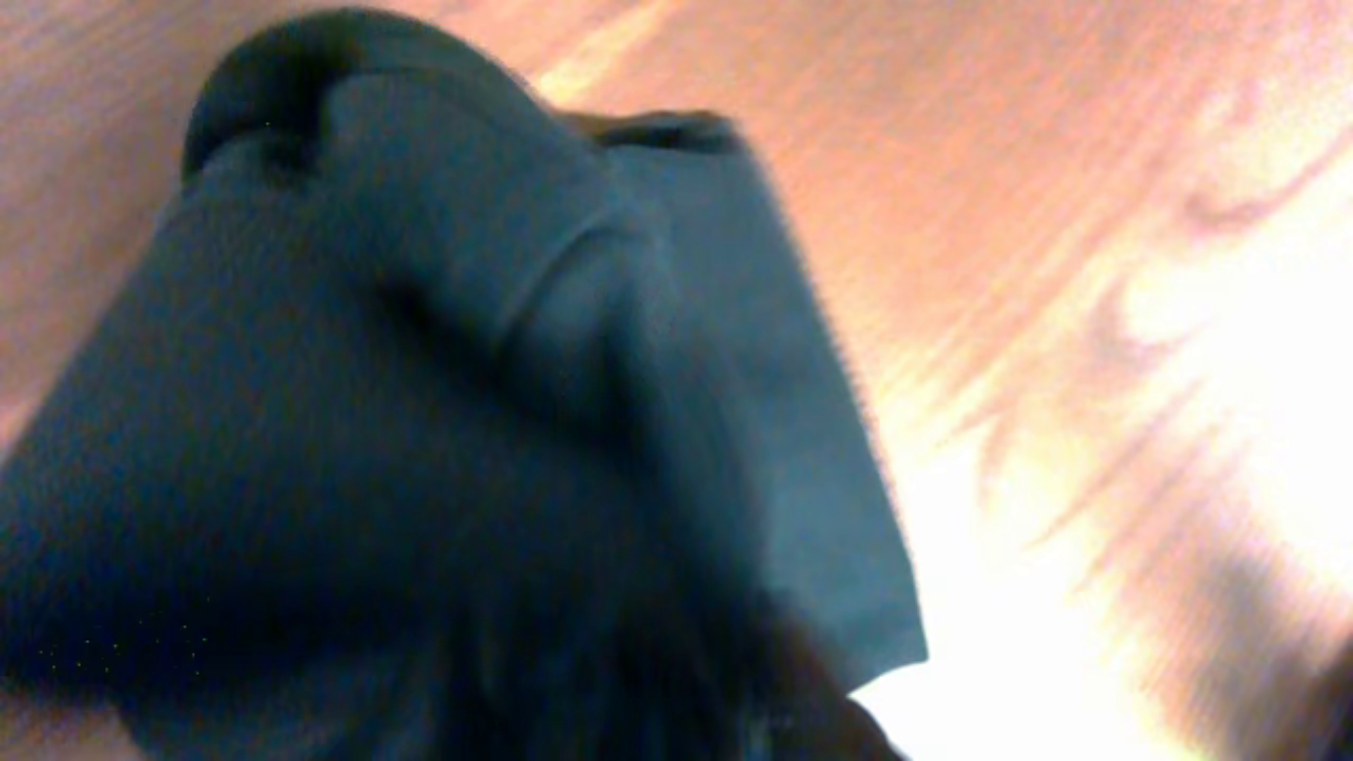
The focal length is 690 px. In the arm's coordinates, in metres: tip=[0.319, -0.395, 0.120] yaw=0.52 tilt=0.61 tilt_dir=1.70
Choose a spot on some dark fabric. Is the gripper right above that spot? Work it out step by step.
Dark fabric: at (453, 381)
Spot straight below the gripper: (588, 538)
Offset right in the image ~ -0.038 m
Offset up in the image ~ 0.041 m
Image right, in the arm's axes = (cos(yaw), sin(yaw)) = (cos(0.52), sin(0.52)) = (0.868, 0.497)
Image up, in the arm's axes = (-sin(yaw), cos(yaw)) = (-0.497, 0.868)
Move = offset right * image right + offset up * image up = -0.038 * (0.868, 0.497) + 0.041 * (-0.497, 0.868) = (-0.053, 0.017) m
Goal = tip + move = (0.319, -0.395) + (-0.053, 0.017) = (0.266, -0.378) m
Distance to move = sqrt((-0.053)**2 + 0.017**2) = 0.056 m
Lined up (within 0.02 m)? 0.056 >= 0.02, so no
